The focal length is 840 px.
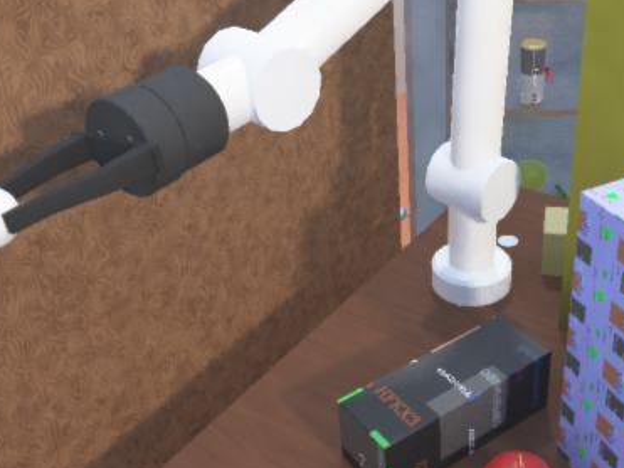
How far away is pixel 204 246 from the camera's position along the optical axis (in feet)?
3.233

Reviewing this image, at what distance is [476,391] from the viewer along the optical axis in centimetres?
73.4

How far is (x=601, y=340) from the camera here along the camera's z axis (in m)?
0.639

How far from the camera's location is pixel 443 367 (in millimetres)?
763

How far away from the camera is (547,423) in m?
0.786

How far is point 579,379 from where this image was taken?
0.685 m

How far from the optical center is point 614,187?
2.001ft

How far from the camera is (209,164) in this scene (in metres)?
0.953
